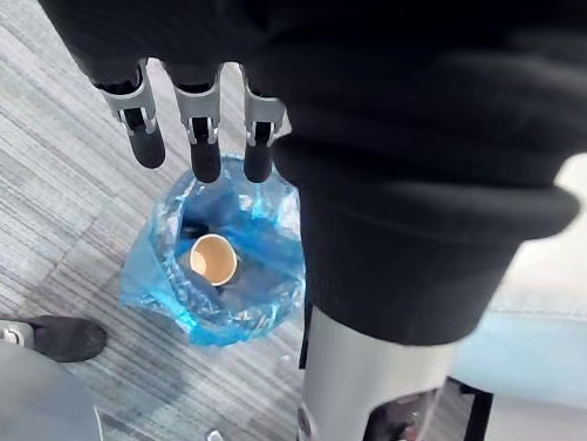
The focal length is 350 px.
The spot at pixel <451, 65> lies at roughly 4.8 centimeters from the camera.
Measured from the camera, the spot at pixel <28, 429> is 16.4 centimeters away.
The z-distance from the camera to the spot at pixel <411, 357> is 7.6 centimeters.
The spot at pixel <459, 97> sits 5.0 centimeters from the camera.
